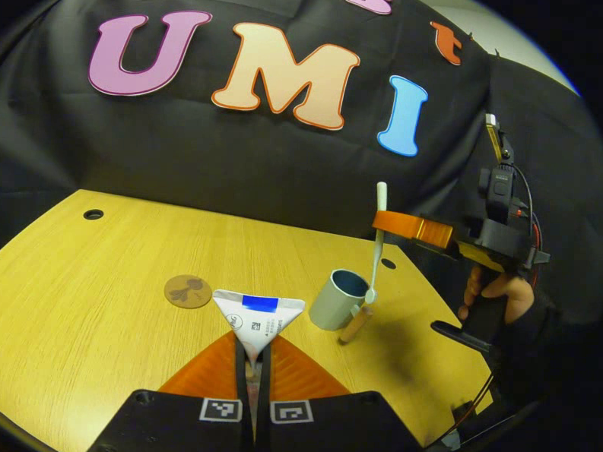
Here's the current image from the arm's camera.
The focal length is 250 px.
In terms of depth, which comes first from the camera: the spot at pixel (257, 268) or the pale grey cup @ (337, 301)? the pale grey cup @ (337, 301)
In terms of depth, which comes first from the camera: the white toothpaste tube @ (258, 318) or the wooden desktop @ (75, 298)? the white toothpaste tube
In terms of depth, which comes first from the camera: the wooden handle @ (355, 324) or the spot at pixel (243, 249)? the wooden handle @ (355, 324)
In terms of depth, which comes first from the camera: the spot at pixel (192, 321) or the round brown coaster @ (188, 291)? the spot at pixel (192, 321)
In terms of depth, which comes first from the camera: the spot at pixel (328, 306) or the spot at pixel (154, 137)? the spot at pixel (328, 306)
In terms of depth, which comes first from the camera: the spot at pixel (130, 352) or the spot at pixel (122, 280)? the spot at pixel (130, 352)
